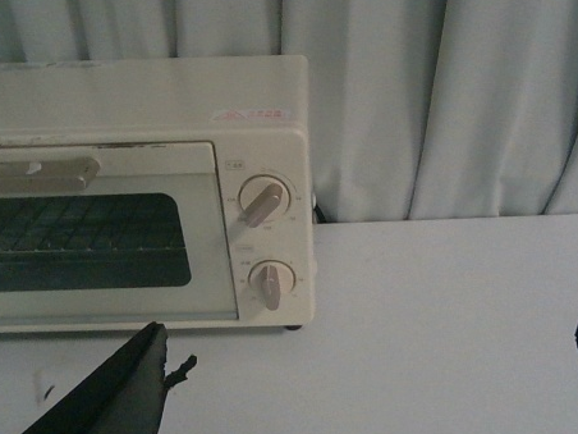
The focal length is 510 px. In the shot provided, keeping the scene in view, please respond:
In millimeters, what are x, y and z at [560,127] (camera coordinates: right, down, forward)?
(294, -97, 535)

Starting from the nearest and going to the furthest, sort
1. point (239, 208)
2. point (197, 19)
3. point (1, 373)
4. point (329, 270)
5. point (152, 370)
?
point (152, 370)
point (239, 208)
point (1, 373)
point (197, 19)
point (329, 270)

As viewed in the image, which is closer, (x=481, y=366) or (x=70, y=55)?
(x=481, y=366)

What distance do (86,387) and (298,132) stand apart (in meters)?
0.272

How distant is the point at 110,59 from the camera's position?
0.508 m

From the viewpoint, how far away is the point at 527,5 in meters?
0.455

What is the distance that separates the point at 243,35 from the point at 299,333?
290 millimetres

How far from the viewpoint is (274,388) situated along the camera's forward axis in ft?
1.341

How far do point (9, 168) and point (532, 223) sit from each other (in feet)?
1.767

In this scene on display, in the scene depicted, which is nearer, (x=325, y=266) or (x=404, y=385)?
(x=404, y=385)

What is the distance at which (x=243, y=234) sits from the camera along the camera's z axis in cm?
37.8

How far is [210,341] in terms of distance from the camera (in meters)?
0.456

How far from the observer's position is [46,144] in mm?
344

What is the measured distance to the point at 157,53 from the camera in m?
0.505

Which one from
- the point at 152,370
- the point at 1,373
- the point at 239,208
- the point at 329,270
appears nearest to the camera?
the point at 152,370

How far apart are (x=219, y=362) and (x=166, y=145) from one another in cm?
19.5

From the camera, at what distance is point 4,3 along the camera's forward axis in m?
0.492

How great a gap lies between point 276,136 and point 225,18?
0.210m

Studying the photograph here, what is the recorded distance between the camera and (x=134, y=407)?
85mm

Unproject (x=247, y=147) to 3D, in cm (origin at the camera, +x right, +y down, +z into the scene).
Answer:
(-2.7, -4.6, 34.2)

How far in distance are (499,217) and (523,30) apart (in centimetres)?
22.9

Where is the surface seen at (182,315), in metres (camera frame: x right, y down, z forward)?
(-0.088, 0.082, 0.427)

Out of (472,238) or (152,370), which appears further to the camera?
(472,238)
